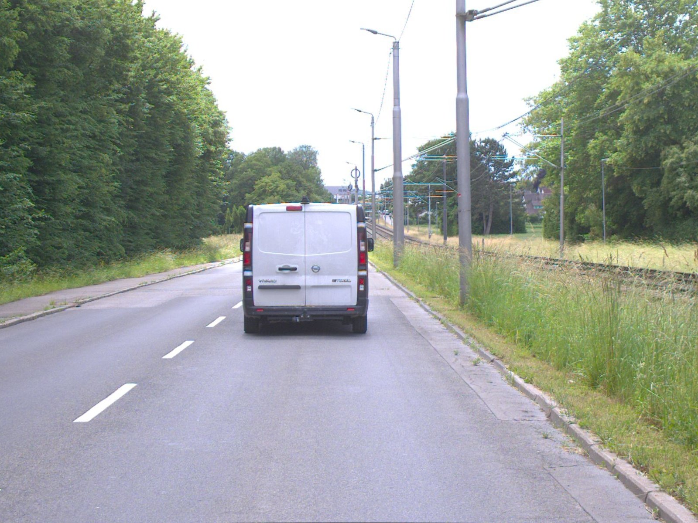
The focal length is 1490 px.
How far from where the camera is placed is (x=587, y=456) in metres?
10.4

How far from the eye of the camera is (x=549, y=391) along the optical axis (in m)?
13.8

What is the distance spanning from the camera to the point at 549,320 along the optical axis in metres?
18.5

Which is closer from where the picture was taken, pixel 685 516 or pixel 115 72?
pixel 685 516

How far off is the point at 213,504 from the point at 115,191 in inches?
2171

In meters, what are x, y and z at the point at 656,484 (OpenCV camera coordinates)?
(1.80, 1.30, 8.77)

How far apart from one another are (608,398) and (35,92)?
35410 mm

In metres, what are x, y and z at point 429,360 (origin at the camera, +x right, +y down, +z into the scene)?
(0.94, 1.16, 17.64)

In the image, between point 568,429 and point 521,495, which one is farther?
point 568,429

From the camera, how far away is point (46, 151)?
47434mm

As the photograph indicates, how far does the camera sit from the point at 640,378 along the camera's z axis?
12.3 m

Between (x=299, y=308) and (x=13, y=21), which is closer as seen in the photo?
(x=299, y=308)

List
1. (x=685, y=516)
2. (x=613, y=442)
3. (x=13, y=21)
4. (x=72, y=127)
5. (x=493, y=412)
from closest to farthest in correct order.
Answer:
1. (x=685, y=516)
2. (x=613, y=442)
3. (x=493, y=412)
4. (x=13, y=21)
5. (x=72, y=127)

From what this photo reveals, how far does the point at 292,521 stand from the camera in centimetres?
793

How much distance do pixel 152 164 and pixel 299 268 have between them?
51924mm

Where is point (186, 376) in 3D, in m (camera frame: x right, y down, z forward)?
(-1.67, 1.18, 15.40)

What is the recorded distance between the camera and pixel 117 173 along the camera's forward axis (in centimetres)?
6311

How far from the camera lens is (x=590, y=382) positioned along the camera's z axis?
14.1m

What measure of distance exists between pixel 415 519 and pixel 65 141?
43.6 metres

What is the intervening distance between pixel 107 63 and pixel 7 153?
21.1 meters

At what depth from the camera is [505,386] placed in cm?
1490

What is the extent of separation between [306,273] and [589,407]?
9442mm

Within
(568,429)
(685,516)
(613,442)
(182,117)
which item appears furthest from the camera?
(182,117)
